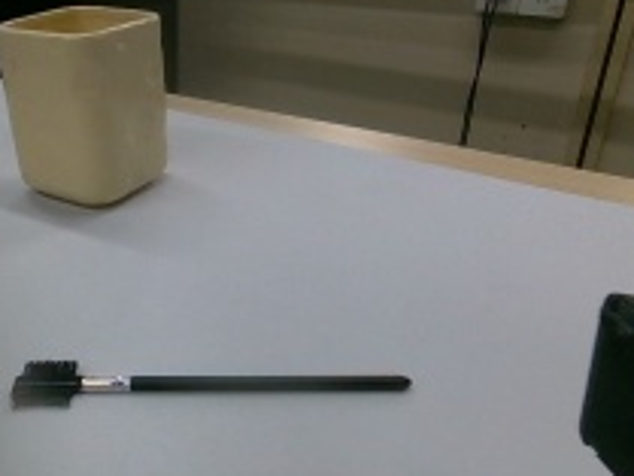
Figure out whether the cup located at column 83, row 104 or the surface at column 401, row 365 is nearer the camera.

surface at column 401, row 365

From where this photo was taken, how far away is the surface at column 326, row 119? Use m. Leave out the unit.

1.70

Please give distance of the surface at column 596, row 4 from the cup located at column 83, row 104. Use m. Leave out the unit.

1.27

How far away does the surface at column 602, row 165 sit from the point where this was shot? Use m. Leave out the unit.

1.52

